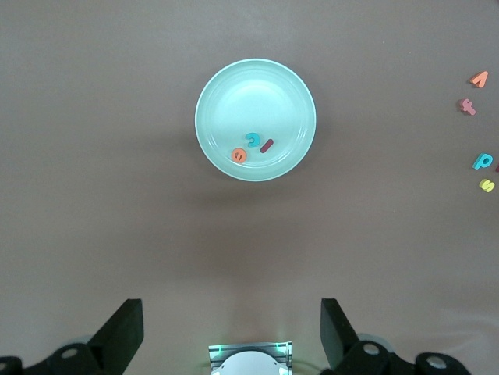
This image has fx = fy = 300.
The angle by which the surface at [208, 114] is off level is 26 degrees.
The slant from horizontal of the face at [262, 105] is 1 degree.
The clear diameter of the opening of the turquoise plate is 0.19 m.
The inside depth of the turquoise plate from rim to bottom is 0.02 m.
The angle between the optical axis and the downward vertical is 20 degrees.
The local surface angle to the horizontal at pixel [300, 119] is 27 degrees.
